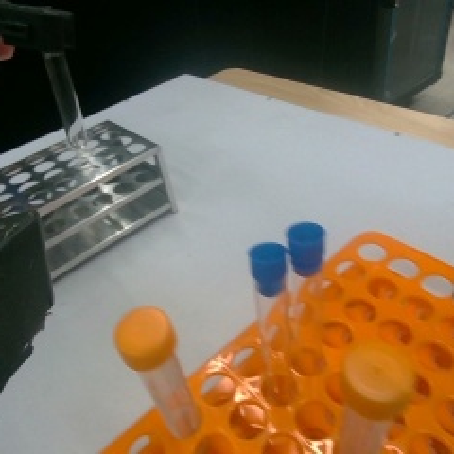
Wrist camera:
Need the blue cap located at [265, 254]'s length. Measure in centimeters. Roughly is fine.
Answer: 2cm
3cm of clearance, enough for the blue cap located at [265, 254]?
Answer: Yes
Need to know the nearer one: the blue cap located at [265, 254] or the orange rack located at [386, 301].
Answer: The blue cap
